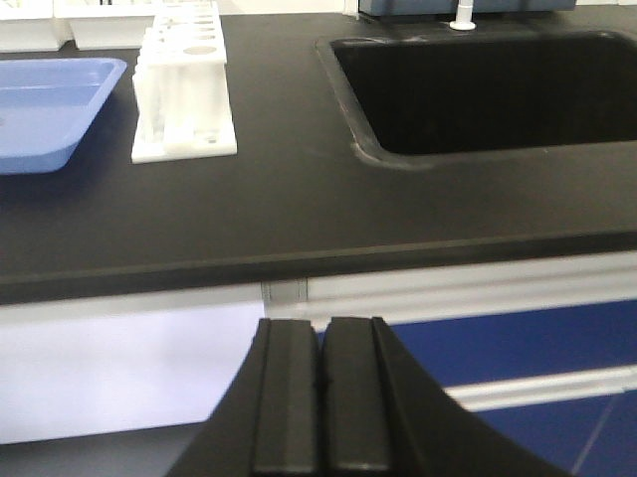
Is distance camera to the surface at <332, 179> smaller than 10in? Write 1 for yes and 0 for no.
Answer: 0
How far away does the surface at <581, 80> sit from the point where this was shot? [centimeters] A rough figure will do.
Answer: 89cm
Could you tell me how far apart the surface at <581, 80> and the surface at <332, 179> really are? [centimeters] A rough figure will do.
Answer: 67cm
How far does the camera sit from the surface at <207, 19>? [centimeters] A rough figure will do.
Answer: 55cm
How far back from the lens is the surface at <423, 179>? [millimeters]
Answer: 458mm
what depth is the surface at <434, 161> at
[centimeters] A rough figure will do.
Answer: 49cm
